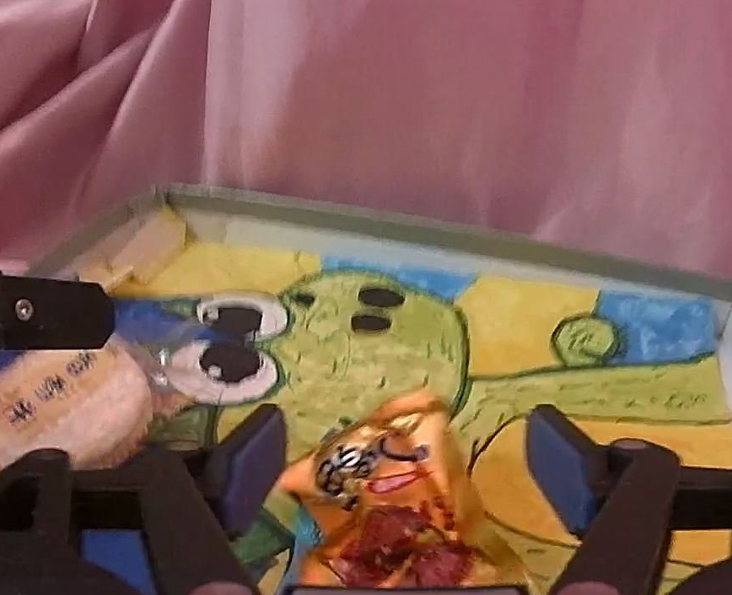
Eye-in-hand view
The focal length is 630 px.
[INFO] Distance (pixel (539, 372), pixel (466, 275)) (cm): 8
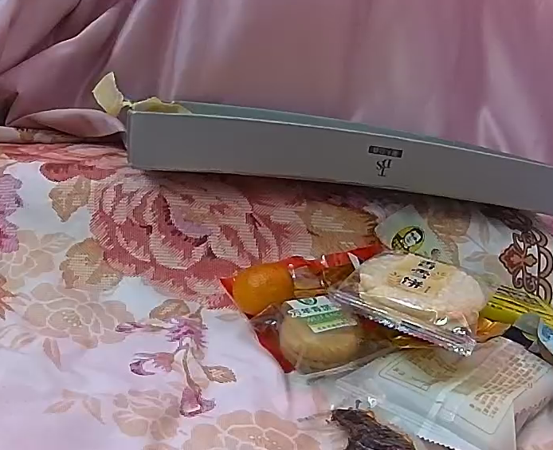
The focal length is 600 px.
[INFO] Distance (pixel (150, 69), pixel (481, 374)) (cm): 44
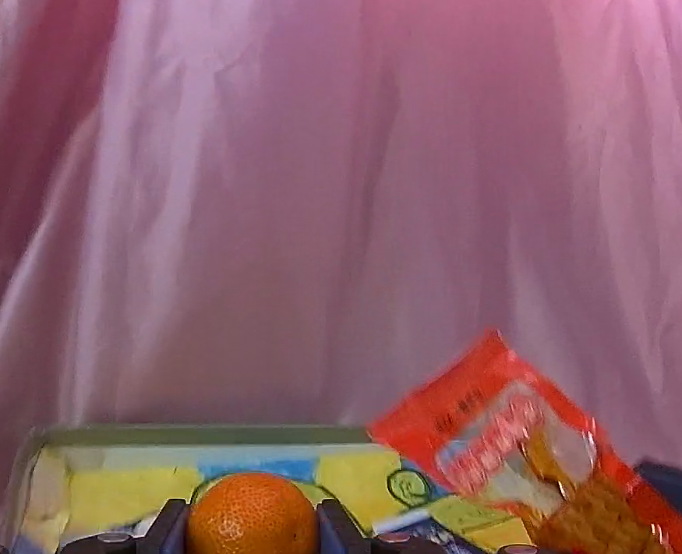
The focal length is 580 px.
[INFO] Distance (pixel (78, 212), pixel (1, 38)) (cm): 13
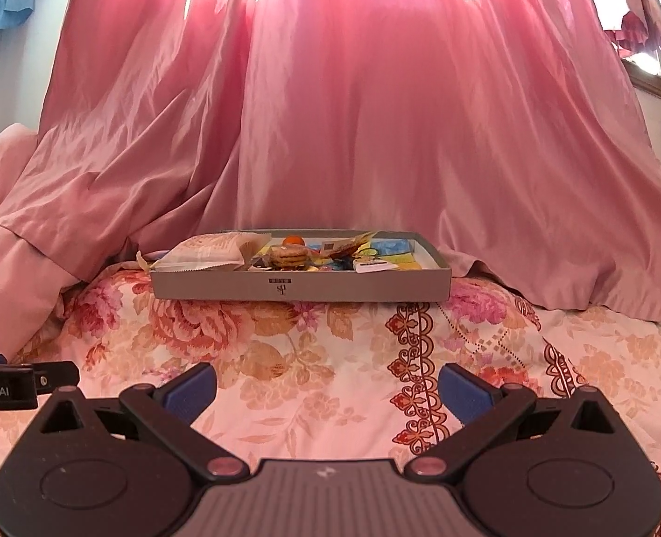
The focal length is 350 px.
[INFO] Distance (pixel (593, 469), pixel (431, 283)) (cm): 31
